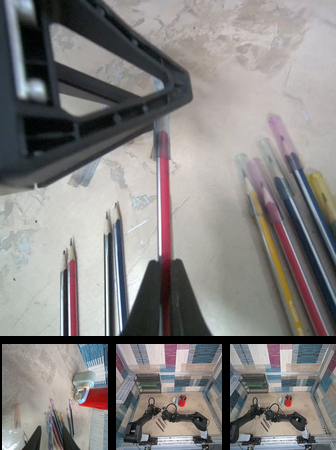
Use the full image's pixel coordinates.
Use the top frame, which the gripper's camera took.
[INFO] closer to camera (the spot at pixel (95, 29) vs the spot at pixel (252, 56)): spot at pixel (95, 29)
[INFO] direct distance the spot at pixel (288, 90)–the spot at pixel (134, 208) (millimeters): 175
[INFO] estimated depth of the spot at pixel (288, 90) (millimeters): 174
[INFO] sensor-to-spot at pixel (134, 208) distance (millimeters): 179
